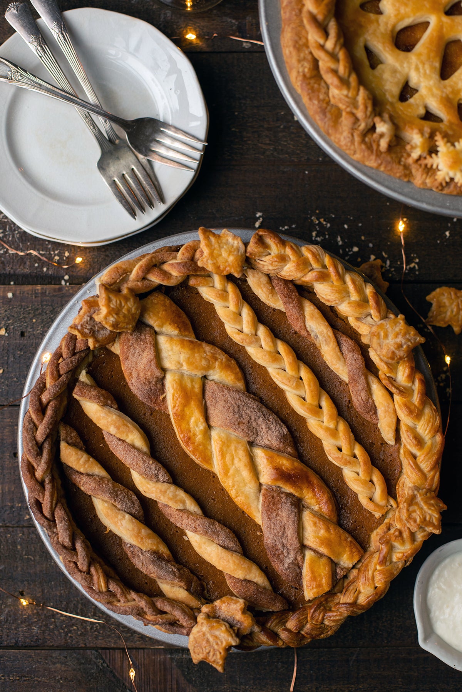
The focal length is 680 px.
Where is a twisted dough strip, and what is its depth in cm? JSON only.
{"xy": [231, 449], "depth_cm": 42.2}
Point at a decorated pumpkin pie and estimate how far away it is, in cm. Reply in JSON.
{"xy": [233, 443], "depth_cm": 42.2}
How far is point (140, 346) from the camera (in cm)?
42.2
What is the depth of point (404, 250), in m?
0.523
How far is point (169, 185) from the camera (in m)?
0.498
